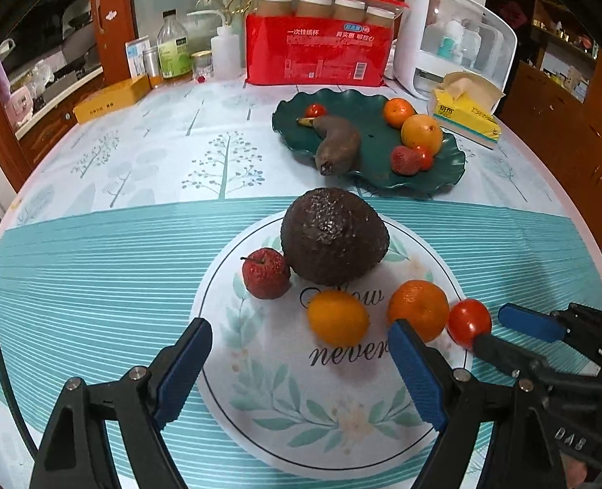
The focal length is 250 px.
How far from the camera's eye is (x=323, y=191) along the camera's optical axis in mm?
149

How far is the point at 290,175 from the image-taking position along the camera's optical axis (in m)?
0.241

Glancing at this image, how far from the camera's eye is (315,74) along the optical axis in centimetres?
40.6

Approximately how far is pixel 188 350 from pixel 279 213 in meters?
0.144

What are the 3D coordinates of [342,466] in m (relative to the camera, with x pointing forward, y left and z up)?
(0.101, -0.024, -0.125)

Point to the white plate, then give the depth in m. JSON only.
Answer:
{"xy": [339, 411], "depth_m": 0.122}

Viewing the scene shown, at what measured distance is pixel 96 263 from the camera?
0.169 m

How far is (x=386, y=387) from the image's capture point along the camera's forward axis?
13.1cm

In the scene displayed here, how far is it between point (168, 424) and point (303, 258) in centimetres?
13.3

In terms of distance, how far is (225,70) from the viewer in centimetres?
43.3

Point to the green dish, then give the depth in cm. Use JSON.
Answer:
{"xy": [450, 168], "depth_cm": 24.6}

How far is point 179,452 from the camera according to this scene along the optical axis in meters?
0.098

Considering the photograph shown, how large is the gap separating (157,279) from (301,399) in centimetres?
13.1

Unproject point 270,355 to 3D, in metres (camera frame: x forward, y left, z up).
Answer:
(0.142, 0.018, -0.067)

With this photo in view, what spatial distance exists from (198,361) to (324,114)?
29.7 centimetres

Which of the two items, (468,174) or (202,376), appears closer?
(202,376)

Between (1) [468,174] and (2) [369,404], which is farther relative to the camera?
(1) [468,174]

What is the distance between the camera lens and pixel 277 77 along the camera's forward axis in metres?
0.397

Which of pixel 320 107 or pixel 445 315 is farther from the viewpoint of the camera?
pixel 320 107
